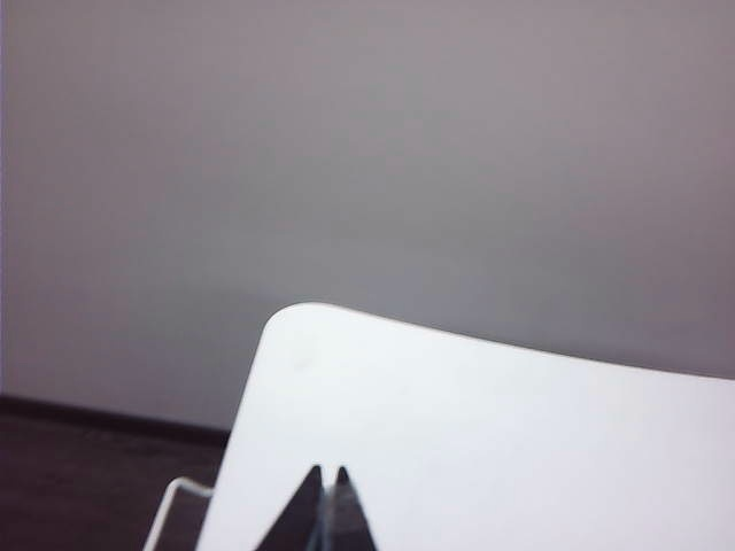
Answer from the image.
### Relative to the camera, is the point at 179,265 farther off than the point at 566,378? Yes or no?
yes

### Depth ordering question: the point at 124,262 in front of the point at 652,454 relative to the camera? Yes or no?
no

### How far away does the point at 485,93 sit from the point where this was shot?
72.2 centimetres

### How far away does the point at 345,31 sit from the point where this was shot?
69.1 centimetres

